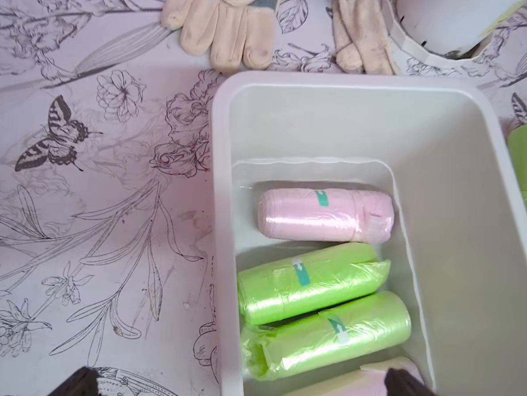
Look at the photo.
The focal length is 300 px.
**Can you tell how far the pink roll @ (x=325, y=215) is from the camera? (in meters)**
0.288 meters

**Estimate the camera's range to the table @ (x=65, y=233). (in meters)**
0.297 meters

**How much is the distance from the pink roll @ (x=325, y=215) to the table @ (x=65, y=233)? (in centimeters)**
25.8 centimeters

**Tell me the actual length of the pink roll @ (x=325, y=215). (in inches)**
5.4 inches

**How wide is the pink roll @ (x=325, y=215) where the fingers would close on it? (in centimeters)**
5.0 centimeters

